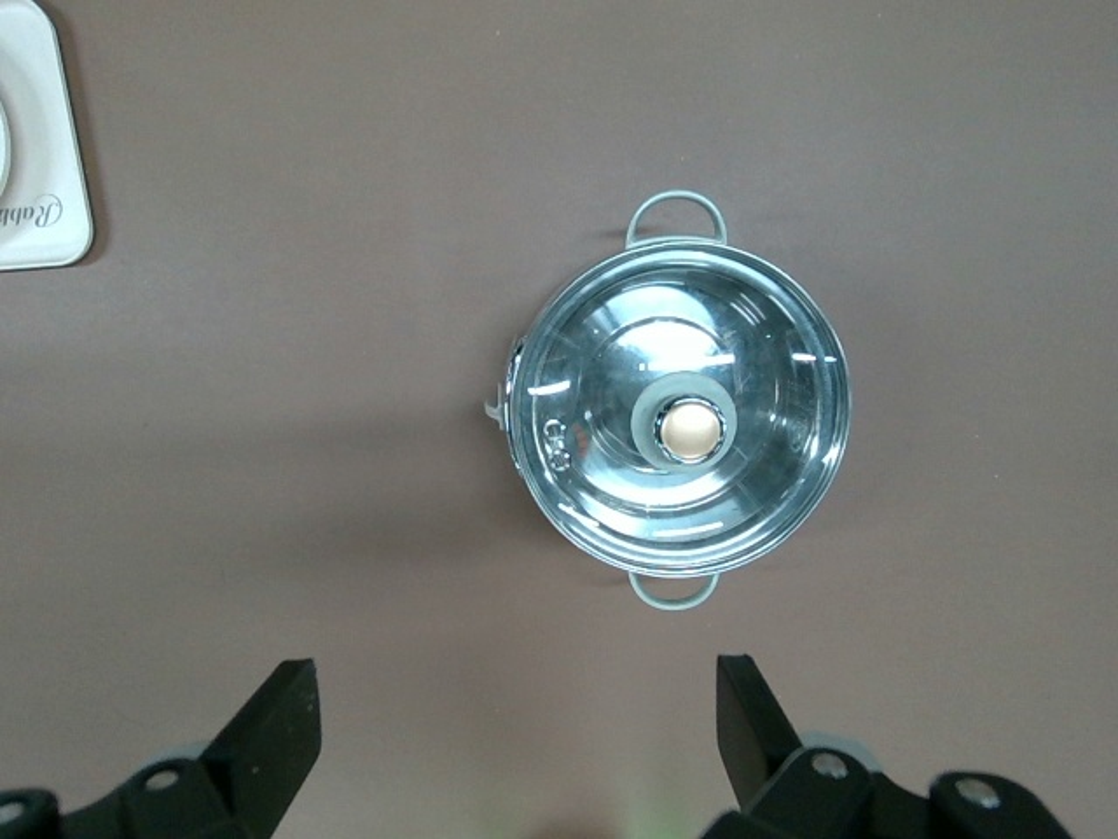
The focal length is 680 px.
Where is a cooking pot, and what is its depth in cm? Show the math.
Location: (673, 402)
Edge pixels: (559, 530), (797, 286)
Size in the image = √((797 − 559)² + (530 − 286)²) = 341 px
Actual size ≈ 23.8 cm
Depth = focal length × actual size ÷ size in the image = 680 × 23.8 ÷ 341 = 47.5 cm
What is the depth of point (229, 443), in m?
0.628
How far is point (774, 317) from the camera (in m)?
0.489
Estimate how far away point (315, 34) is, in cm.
56.4
